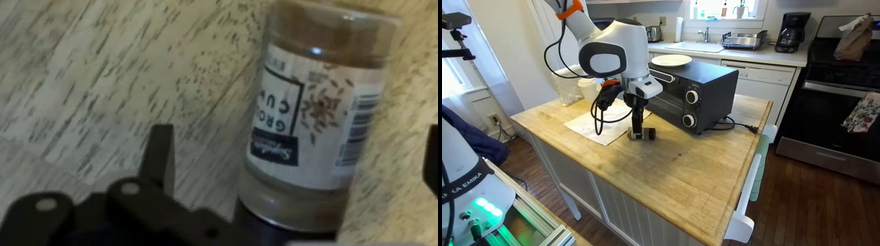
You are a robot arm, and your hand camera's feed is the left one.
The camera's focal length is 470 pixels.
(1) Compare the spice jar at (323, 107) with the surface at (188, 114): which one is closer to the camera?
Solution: spice jar at (323, 107)
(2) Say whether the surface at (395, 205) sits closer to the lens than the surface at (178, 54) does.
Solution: No.
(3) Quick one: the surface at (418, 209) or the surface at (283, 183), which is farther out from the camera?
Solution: surface at (418, 209)
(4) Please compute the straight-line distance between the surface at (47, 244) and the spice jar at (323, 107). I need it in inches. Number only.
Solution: 4.1
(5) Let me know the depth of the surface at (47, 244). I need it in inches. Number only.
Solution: 3.8
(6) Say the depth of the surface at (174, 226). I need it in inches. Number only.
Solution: 3.7
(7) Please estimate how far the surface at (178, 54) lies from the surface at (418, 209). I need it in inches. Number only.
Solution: 5.5
